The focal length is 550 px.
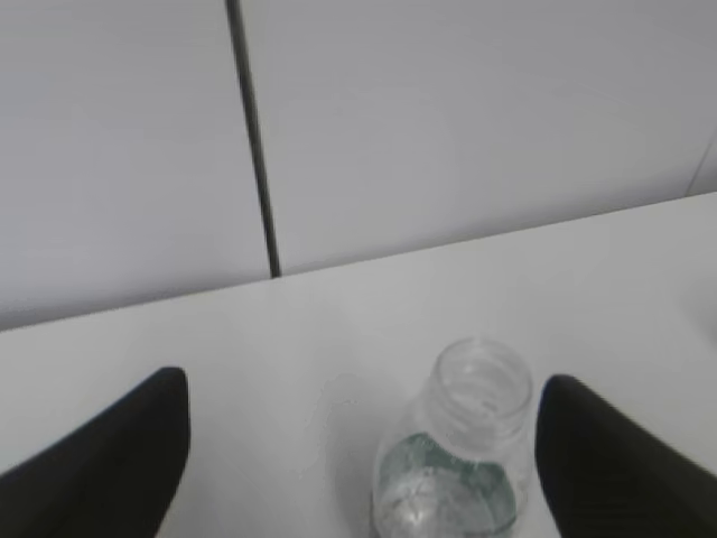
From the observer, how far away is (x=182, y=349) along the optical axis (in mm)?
388

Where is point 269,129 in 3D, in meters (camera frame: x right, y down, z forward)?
(-0.056, -0.076, 0.346)

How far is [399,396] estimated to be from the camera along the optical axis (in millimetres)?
358

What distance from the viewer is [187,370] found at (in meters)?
0.374

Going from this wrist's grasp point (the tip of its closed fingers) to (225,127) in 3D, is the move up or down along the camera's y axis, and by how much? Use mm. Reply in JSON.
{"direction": "up", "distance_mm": 107}

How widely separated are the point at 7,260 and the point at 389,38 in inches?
11.17

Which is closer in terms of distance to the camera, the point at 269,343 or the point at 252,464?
the point at 252,464

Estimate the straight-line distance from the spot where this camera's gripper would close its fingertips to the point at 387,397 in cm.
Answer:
24.6

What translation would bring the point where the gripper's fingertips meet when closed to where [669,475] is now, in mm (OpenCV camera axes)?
(43, 1, -40)

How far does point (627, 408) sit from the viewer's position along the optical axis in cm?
35.1

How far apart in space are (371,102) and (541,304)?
0.197 metres

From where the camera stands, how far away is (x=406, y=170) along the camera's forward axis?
1.311ft

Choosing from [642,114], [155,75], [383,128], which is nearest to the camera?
[155,75]

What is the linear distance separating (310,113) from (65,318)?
9.44 inches

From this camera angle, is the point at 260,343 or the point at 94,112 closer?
the point at 94,112

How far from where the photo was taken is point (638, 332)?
1.298 ft

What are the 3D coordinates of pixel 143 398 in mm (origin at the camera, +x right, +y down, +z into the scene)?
(-39, 27, 100)

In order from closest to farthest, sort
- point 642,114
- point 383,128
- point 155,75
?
point 155,75 → point 383,128 → point 642,114

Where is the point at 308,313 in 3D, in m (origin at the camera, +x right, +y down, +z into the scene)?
(-0.037, 0.047, 0.411)

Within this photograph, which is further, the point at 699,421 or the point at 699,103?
the point at 699,103

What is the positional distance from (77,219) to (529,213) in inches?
13.62

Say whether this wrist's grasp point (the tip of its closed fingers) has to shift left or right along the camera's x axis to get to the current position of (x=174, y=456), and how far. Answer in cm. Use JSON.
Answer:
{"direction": "left", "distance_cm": 3.9}

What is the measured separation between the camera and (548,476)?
113mm

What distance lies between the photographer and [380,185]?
40.3 centimetres

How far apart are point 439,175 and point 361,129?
79 millimetres

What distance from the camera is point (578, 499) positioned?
0.100 meters

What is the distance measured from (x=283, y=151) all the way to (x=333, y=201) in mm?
58
